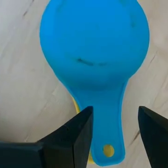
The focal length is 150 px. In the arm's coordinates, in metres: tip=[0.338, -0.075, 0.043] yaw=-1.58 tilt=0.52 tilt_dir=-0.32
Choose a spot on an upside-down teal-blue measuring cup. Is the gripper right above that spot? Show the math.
Upside-down teal-blue measuring cup: at (94, 44)
Where the gripper would land: (110, 111)
Gap right in the picture ≈ -0.017 m
Gap up in the picture ≈ 0.043 m
Picture right, in the arm's axes = (cos(yaw), sin(yaw)) = (cos(-1.58), sin(-1.58)) = (-0.009, -1.000)
Picture up, in the arm's axes = (-sin(yaw), cos(yaw)) = (1.000, -0.009)
Move = gap right · picture right + gap up · picture up = -0.017 · (-0.009, -1.000) + 0.043 · (1.000, -0.009) = (0.043, 0.017) m
Target = tip + move = (0.338, -0.075) + (0.043, 0.017) = (0.381, -0.058) m
Length of the move = √(0.043² + 0.017²) = 0.046 m
Lined up (within 0.02 m)? 0.046 ≥ 0.02, so no
